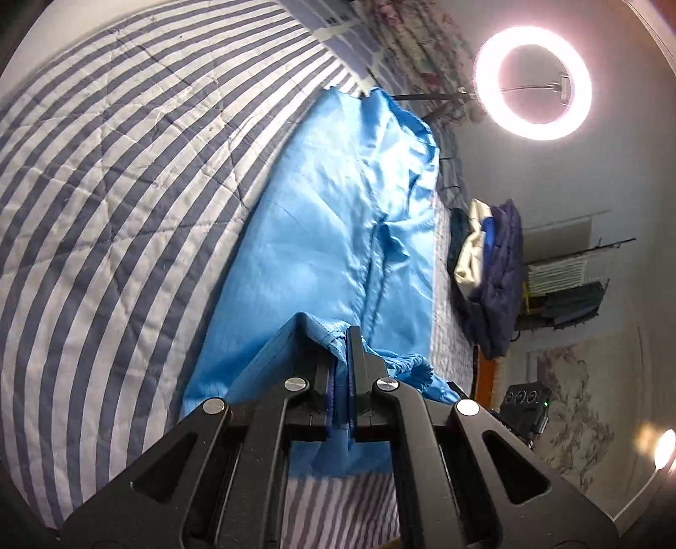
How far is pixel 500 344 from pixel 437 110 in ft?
1.825

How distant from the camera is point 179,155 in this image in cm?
14.9

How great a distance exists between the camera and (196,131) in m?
0.160

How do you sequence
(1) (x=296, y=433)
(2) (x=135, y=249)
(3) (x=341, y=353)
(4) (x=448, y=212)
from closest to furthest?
(1) (x=296, y=433) < (3) (x=341, y=353) < (2) (x=135, y=249) < (4) (x=448, y=212)

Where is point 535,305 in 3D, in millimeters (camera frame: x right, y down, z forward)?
(2059, 369, 2146)

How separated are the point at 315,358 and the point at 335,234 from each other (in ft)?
0.551

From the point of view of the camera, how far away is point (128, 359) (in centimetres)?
10.9

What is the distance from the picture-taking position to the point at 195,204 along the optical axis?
6.25 inches

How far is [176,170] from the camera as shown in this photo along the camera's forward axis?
5.82 inches

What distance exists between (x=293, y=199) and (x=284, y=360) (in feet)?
0.472

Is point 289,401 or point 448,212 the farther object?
point 448,212

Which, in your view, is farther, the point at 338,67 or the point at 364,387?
the point at 338,67

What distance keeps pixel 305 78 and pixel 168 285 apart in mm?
303

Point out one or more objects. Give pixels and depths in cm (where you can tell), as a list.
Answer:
- garment (330, 220): 24.6 cm
- striped quilt (118, 178)

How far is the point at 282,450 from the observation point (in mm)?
51

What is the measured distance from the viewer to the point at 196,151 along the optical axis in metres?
0.160

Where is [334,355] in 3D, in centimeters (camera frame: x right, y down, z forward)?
(-0.2, 3.3, 9.9)

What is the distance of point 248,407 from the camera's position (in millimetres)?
67
